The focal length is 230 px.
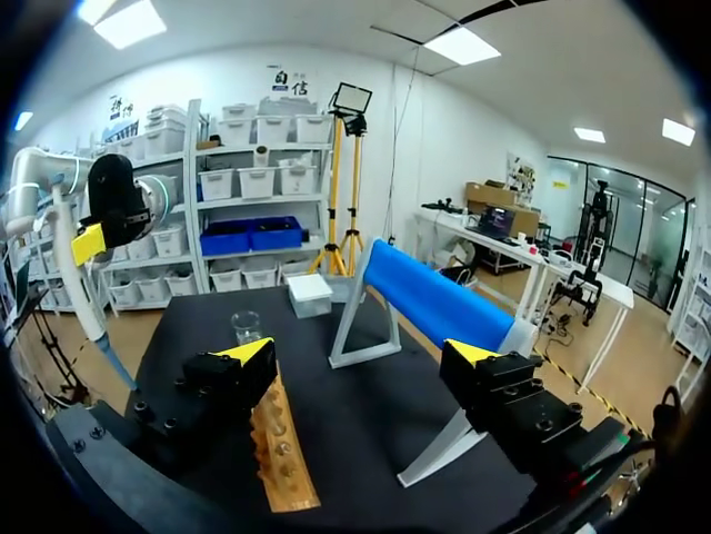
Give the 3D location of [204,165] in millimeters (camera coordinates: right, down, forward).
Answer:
(-1417, -864, 1670)

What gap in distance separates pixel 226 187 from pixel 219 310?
1.34 m

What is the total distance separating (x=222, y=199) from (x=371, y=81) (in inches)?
79.37

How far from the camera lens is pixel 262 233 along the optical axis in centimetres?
168.6

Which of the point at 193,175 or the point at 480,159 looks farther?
the point at 480,159

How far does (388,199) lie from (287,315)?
7.462 ft

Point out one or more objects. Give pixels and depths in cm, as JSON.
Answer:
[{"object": "rack", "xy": [283, 448], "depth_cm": 20.1}, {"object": "white box", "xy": [309, 294], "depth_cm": 60.9}]

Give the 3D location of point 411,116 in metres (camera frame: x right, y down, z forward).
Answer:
(0.621, -1.733, 2.405)

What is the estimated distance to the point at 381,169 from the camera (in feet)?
8.21

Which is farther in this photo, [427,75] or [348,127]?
[427,75]

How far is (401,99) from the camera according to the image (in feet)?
7.49

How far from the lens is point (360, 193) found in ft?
8.20

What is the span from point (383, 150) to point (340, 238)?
3.645 ft

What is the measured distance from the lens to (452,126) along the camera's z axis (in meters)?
2.66

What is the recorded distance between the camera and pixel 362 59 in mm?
1935

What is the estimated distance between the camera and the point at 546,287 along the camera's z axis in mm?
2441

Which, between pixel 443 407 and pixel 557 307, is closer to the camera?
pixel 443 407

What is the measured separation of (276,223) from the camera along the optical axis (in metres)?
2.10
